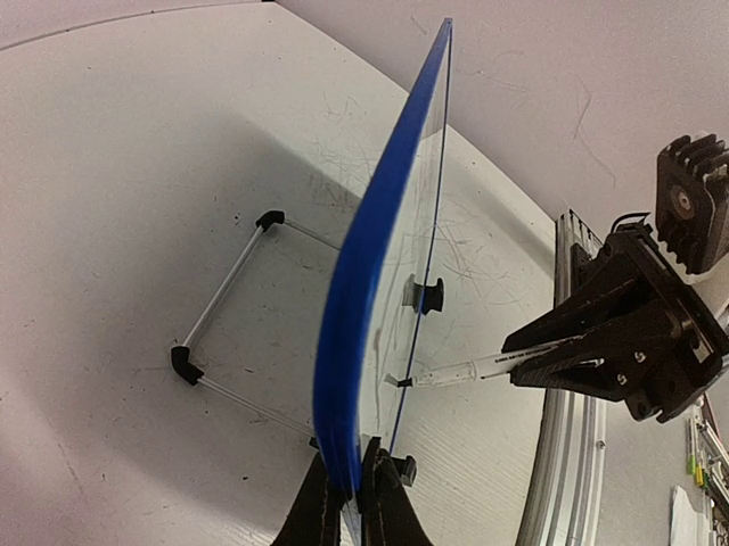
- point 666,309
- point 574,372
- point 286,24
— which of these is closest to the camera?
point 666,309

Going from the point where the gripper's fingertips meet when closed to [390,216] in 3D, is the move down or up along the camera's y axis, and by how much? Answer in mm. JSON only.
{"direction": "up", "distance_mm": 59}

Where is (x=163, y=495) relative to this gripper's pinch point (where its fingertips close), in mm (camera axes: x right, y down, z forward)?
(-104, 73, 74)

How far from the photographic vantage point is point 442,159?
554mm

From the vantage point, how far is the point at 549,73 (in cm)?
55.4

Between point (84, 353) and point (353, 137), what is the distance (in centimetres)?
38.3

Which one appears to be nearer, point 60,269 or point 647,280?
point 647,280

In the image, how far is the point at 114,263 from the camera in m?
0.23

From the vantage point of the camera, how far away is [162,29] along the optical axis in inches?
16.21

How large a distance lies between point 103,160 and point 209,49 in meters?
0.26

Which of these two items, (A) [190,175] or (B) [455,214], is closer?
(A) [190,175]

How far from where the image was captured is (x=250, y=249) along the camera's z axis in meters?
0.29

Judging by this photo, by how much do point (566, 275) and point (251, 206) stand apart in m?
0.47

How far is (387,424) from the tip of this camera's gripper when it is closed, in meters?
0.18

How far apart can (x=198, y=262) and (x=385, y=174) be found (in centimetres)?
23.2

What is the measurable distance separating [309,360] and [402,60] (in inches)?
24.07

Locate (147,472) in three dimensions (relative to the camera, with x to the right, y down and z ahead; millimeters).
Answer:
(-113, 113, 171)

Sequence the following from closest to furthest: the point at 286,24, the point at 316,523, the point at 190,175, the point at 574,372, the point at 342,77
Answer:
1. the point at 316,523
2. the point at 574,372
3. the point at 190,175
4. the point at 342,77
5. the point at 286,24

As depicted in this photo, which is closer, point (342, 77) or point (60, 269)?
point (60, 269)

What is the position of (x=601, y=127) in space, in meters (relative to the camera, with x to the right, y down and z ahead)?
(0.436, -0.243, 0.559)

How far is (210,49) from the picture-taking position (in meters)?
0.43

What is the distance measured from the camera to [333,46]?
627 millimetres

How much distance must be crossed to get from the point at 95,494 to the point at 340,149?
0.40 meters

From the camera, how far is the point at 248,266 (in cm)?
28.3

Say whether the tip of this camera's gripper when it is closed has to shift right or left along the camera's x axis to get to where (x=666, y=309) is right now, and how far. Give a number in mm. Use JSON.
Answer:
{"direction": "right", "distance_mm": 144}

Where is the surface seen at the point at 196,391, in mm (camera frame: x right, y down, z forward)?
(-95, 76, 212)

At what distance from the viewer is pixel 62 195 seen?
0.755ft
